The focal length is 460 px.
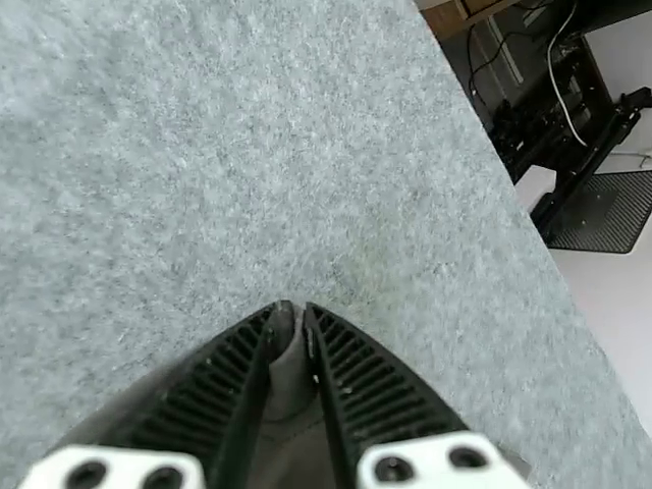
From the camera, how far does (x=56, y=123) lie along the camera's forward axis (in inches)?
8.30

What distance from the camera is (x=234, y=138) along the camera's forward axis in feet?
0.813

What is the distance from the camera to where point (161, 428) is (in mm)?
83

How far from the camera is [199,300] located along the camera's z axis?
0.781 ft

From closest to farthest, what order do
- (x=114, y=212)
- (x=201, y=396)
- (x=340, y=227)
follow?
(x=201, y=396)
(x=114, y=212)
(x=340, y=227)

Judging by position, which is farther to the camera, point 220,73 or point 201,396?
point 220,73

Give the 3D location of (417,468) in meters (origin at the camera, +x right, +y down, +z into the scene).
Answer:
(0.016, 0.035, 0.072)

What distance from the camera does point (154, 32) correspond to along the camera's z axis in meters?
0.230

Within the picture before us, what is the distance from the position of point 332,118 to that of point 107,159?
126 mm

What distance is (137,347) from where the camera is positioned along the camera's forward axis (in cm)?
22.5

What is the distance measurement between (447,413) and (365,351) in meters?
0.025

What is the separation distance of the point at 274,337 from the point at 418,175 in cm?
20.6

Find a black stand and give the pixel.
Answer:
(584, 131)

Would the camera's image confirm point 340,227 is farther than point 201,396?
Yes

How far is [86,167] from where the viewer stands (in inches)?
8.50

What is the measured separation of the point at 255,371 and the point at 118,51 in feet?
0.609

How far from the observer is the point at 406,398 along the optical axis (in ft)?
0.302

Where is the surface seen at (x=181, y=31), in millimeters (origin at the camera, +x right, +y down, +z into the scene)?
(-67, -105, 236)
